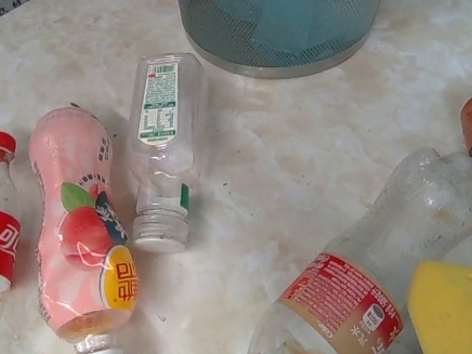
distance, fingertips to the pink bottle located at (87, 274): 19 centimeters
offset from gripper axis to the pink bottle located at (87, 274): left 7 centimeters and down 13 centimeters
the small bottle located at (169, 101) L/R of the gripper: left
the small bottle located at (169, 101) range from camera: 34 centimeters
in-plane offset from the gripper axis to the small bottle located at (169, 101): left 2 centimeters and down 6 centimeters
